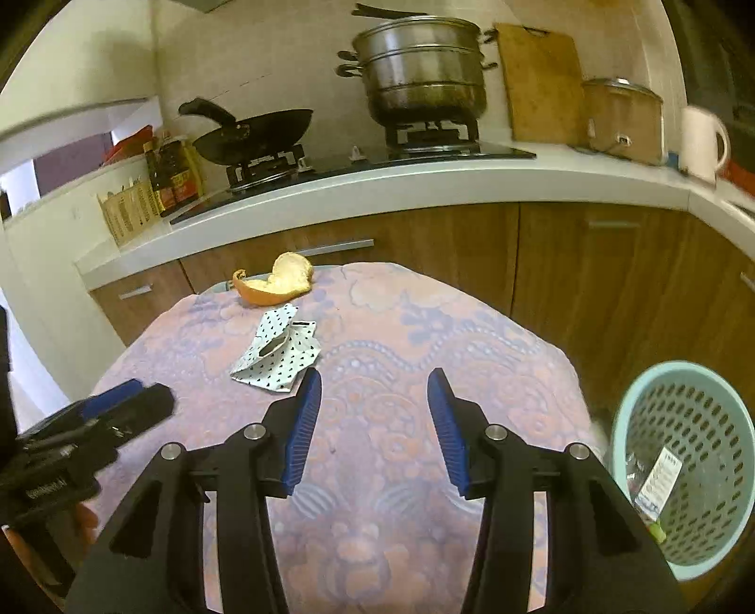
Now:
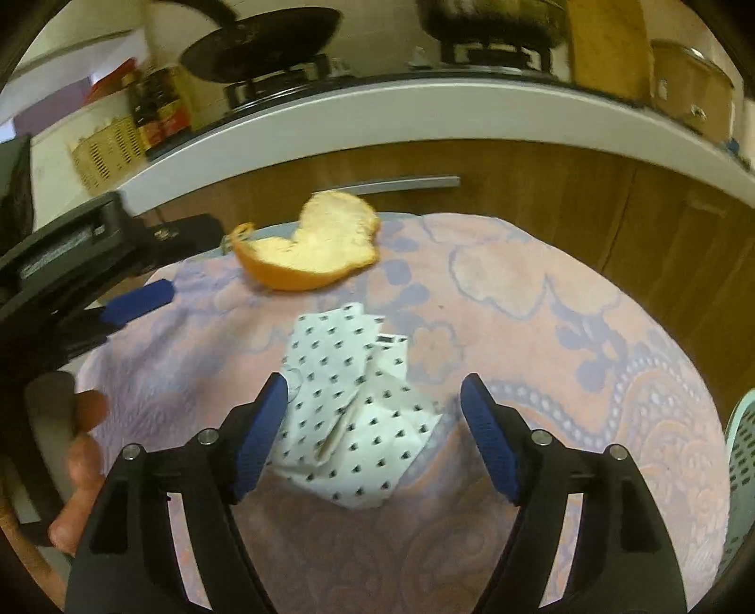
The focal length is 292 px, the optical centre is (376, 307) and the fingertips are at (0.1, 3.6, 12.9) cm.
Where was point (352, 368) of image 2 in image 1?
[281, 327]
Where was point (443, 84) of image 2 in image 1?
[369, 178]
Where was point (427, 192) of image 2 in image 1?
[357, 250]
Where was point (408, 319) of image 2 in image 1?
[320, 315]
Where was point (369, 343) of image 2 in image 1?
[294, 322]
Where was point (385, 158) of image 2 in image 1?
[329, 231]
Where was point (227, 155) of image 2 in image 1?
[227, 227]
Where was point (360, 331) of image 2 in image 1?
[288, 314]
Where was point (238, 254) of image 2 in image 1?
[236, 285]
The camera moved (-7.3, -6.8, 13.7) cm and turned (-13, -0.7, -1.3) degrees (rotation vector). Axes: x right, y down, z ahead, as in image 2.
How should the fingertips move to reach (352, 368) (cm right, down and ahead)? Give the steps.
In image 1: (281, 327)
Lens distortion: small
Without the rotation = (281, 327) rotated by (13, 0.7, 1.3) degrees = (284, 258)
Parallax in y = 258 - 368 = -110 px
Pixels from centre = 258 - 307 = -49 px
Depth = (focal length * move down - pixels from centre * move ahead) / parallax = (292 * (-6.8) - (-49) * 13.7) / (-110) = (-1985.6 - (-671.3)) / (-110) = -1314.3 / (-110) = 11.9 cm
Right of the camera = (x - centre x) * depth / focal length = (352 - 376) * 11.9 / 292 = -1.0 cm
Down from the camera = (y - centre y) * depth / focal length = (368 - 307) * 11.9 / 292 = 2.5 cm
From the fingertips = (right, down, depth) - fingertips = (-1.0, 2.5, 11.9) - (0.1, 3.6, 12.9) = (-1.1, -1.1, -1.0) cm
Would closing now pinch that exact spot? maybe
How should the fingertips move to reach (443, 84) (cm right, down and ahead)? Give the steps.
In image 1: (369, 178)
Lens distortion: too large to triangulate
Estimated depth ~ 18.3 cm
Right of the camera ~ 5.6 cm
Down from the camera ~ -18.4 cm
From the fingertips = (right, down, depth) - fingertips = (5.6, -18.4, 18.3) - (0.1, 3.6, 12.9) = (5.5, -22.0, 5.4) cm
Would closing now pinch that exact spot? no
